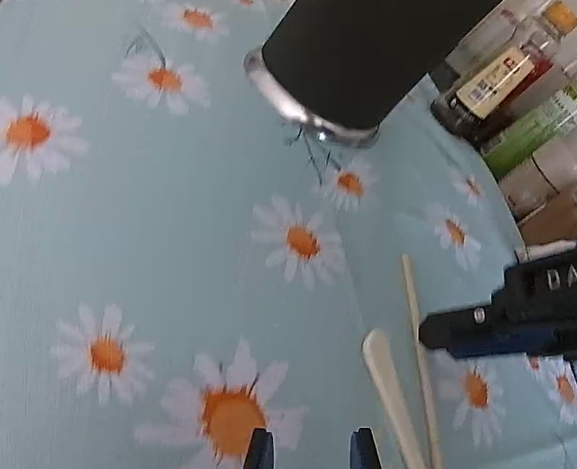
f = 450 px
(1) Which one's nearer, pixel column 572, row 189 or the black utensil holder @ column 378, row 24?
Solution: the black utensil holder @ column 378, row 24
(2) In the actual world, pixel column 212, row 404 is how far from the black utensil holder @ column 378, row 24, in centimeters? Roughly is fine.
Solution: around 23 centimeters
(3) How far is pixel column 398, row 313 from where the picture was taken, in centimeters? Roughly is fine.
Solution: around 24 centimeters
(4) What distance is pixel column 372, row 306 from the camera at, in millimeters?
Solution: around 229 millimeters
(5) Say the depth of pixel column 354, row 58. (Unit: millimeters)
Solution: around 271 millimeters
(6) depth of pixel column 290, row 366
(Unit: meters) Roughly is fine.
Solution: around 0.18 meters
